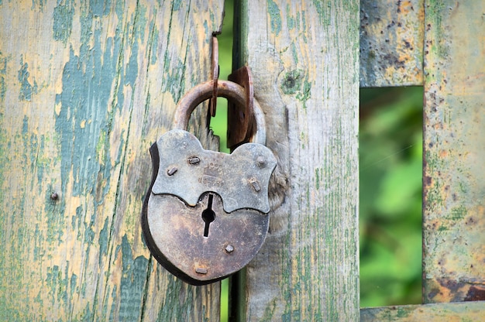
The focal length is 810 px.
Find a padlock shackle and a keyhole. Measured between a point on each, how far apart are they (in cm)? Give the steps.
Padlock shackle: at (222, 92), depth: about 56.1 cm
Keyhole: at (208, 216), depth: about 54.8 cm
Offset in the image plane: about 8.6 cm
Depth offset = 56.1 - 54.8 = 1.3 cm
Straight-line distance = sqrt(offset in the image plane^2 + depth offset^2) = sqrt(8.6^2 + 1.3^2) = 8.7 cm
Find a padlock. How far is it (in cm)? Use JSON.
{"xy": [207, 196], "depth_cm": 54.0}
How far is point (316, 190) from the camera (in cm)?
59.1
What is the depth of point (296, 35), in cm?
59.0
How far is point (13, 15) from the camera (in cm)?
57.0
